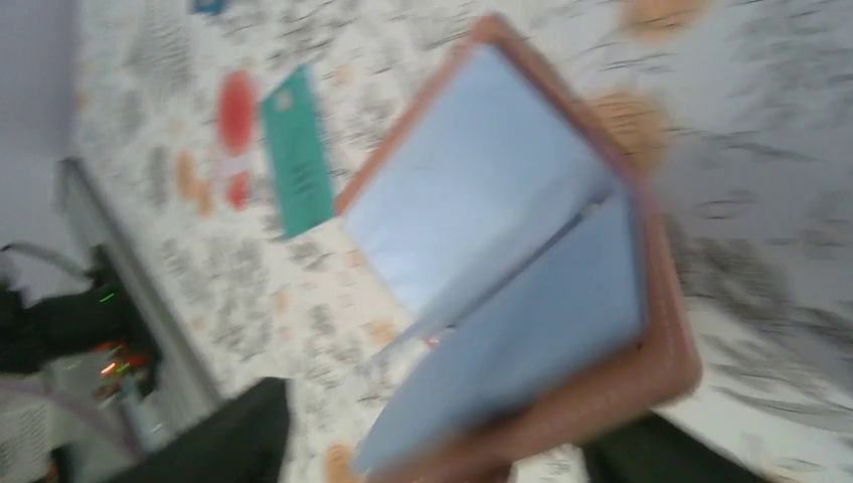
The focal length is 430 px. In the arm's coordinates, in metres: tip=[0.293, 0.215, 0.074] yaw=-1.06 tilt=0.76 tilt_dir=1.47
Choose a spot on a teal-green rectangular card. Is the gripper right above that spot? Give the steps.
Teal-green rectangular card: pixel (289, 111)
Going straight down, the gripper lands at: (438, 398)
Gap right in the picture ≈ -0.156 m
Gap up in the picture ≈ 0.105 m
Picture right, in the arm's axes = (cos(yaw), sin(yaw)) = (cos(-1.06), sin(-1.06)) = (0.489, -0.872)
Picture up, in the arm's axes = (-sin(yaw), cos(yaw)) = (0.872, 0.489)
Move = gap right × picture right + gap up × picture up = -0.156 × (0.489, -0.872) + 0.105 × (0.872, 0.489) = (0.015, 0.187) m
Goal = tip + move = (0.293, 0.215) + (0.015, 0.187) = (0.308, 0.402) m
Length of the move = √(0.015² + 0.187²) = 0.188 m
Lined up (within 0.02 m)? 0.188 ≥ 0.02, so no
